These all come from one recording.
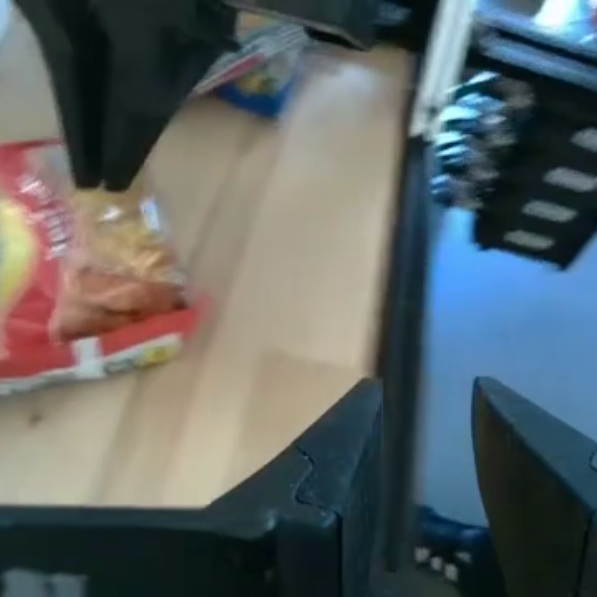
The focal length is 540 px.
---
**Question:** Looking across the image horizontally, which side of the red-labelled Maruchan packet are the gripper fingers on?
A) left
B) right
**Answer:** B

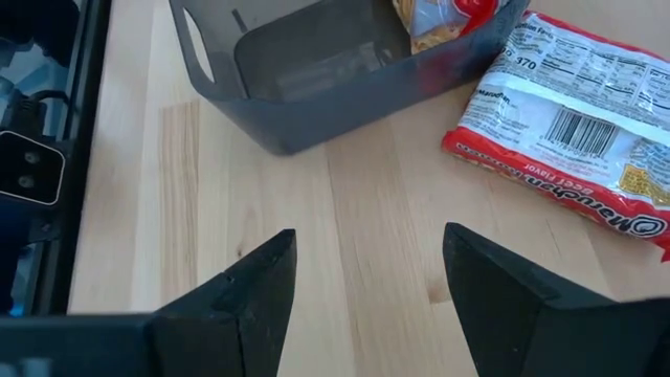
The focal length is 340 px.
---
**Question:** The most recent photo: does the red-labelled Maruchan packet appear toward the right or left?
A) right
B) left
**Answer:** A

